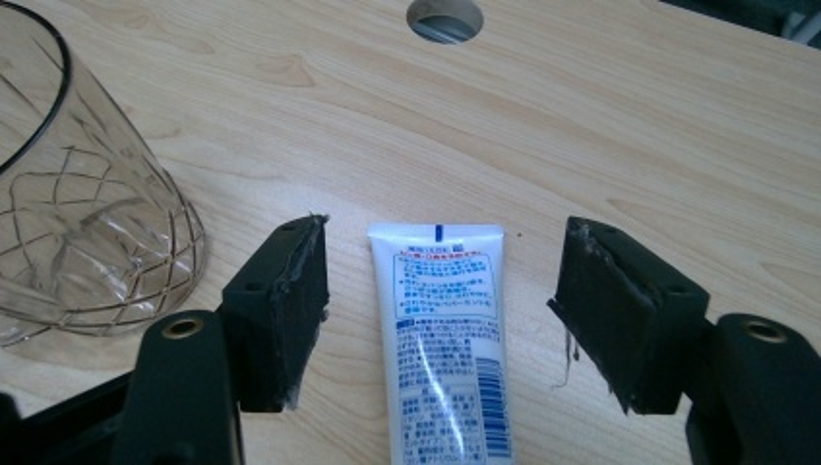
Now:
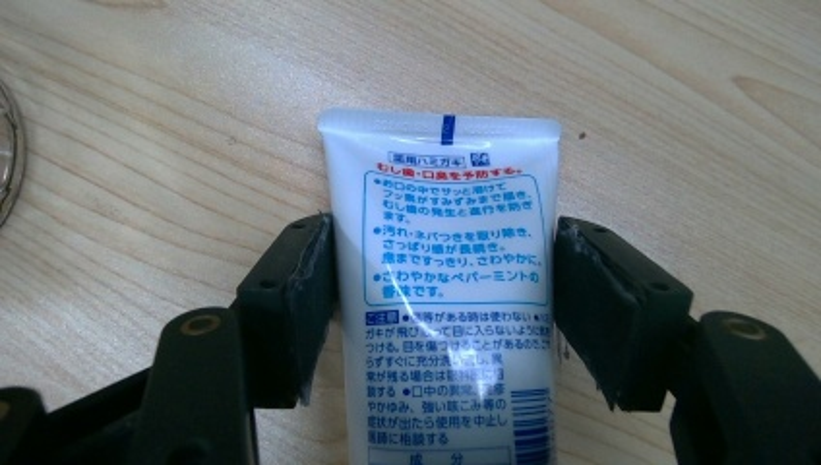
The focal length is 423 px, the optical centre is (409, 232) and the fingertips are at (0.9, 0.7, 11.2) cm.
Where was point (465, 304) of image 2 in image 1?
[449, 315]
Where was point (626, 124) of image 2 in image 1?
[545, 228]
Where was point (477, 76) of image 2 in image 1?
[455, 205]
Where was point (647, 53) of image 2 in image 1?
[554, 188]
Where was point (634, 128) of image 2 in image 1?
[550, 229]
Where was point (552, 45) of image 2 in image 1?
[498, 187]
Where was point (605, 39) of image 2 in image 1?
[528, 182]
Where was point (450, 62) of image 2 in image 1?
[439, 199]
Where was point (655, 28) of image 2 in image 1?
[557, 175]
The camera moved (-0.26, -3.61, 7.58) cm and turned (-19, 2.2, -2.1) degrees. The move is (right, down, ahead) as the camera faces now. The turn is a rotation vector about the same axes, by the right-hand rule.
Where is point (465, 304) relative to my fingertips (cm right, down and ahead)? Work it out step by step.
Match in image 1: (449, 315)
Lens distortion: small
With the camera's turn undone = (449, 315) rotated by (19, -2.2, 2.1) degrees = (432, 174)
Shift in y = 174 - 304 = -130 px
Pixels from centre = 174 - 232 = -58 px
Depth = (focal length * move down - pixels from centre * move ahead) / shift = (423 * (-3.61) - (-58) * 7.58) / (-130) = (-1527.03 - (-439.64)) / (-130) = -1087.39 / (-130) = 8.4 cm
Right of the camera = (x - centre x) * depth / focal length = (465 - 409) * 8.4 / 423 = 1.1 cm
Down from the camera = (y - centre y) * depth / focal length = (304 - 232) * 8.4 / 423 = 1.4 cm
From the fingertips = (right, down, depth) - fingertips = (1.1, 1.4, 8.4) - (0.9, 0.7, 11.2) = (0.2, 0.7, -2.8) cm
Between the fingers? maybe
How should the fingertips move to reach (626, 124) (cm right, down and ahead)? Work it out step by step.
Match in image 1: (545, 228)
Lens distortion: small
With the camera's turn undone = (545, 228) rotated by (19, -2.2, 2.1) degrees = (537, 88)
Shift in x = 537 - 626 = -89 px
Pixels from centre = 537 - 409 = 128 px
Depth = (focal length * move right - pixels from centre * move ahead) / shift = (423 * (-0.26) - 128 * 7.58) / (-89) = (-109.98 - 970.24) / (-89) = -1080.22 / (-89) = 12.1 cm
Right of the camera = (x - centre x) * depth / focal length = (626 - 409) * 12.1 / 423 = 6.2 cm
Down from the camera = (y - centre y) * depth / focal length = (124 - 232) * 12.1 / 423 = -3.1 cm
From the fingertips = (right, down, depth) - fingertips = (6.2, -3.1, 12.1) - (0.9, 0.7, 11.2) = (5.3, -3.8, 0.9) cm
Between the fingers? no
